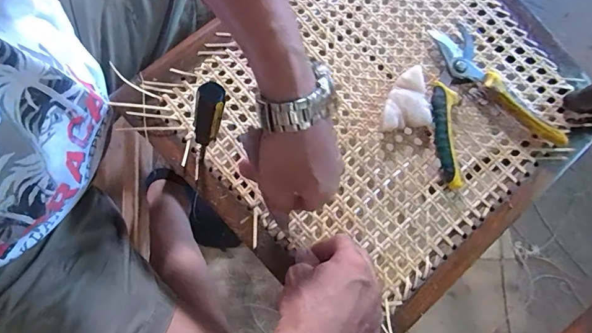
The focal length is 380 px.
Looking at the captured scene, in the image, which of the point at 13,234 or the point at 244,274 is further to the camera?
the point at 244,274

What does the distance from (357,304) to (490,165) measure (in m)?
0.247

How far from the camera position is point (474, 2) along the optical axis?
49.5 cm

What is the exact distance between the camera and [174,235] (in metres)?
0.600

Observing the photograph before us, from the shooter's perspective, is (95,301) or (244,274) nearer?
(95,301)

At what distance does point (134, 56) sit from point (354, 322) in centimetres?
42.5

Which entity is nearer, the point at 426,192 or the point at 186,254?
the point at 426,192

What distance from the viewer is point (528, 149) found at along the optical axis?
46.4cm

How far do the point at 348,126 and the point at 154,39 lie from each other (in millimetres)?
293

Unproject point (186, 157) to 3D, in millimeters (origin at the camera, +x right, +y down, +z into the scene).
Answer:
(-124, -10, 410)

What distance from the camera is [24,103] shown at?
28.6 cm

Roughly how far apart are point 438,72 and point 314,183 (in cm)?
25.4

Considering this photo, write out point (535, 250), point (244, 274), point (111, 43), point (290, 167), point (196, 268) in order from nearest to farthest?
point (290, 167)
point (111, 43)
point (196, 268)
point (244, 274)
point (535, 250)

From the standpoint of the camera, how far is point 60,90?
0.315m

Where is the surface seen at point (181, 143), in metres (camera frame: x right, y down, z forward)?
(-0.132, -0.026, 0.415)

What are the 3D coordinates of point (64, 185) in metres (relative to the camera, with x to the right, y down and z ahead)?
(-0.237, 0.019, 0.358)

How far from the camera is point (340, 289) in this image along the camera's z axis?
30.6 centimetres

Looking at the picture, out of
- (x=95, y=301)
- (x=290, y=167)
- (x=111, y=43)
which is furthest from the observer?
(x=111, y=43)

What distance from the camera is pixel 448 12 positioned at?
0.489 meters

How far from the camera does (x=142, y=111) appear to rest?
0.409 m

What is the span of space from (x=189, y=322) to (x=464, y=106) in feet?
1.356

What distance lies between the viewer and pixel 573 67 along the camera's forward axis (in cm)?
49.2

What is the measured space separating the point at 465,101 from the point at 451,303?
0.543m
